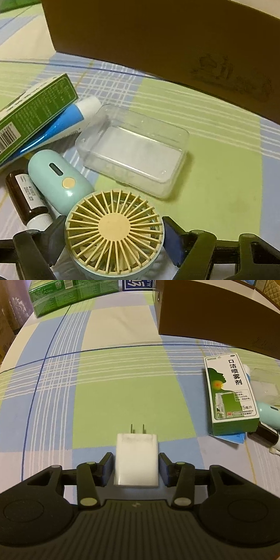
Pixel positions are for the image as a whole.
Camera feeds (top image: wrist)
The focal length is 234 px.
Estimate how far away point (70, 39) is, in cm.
28.8
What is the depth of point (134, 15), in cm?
21.3
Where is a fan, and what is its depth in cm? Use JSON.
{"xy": [113, 227], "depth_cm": 12.7}
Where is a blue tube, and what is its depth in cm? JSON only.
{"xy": [68, 119], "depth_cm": 21.0}
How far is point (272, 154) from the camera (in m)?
0.202
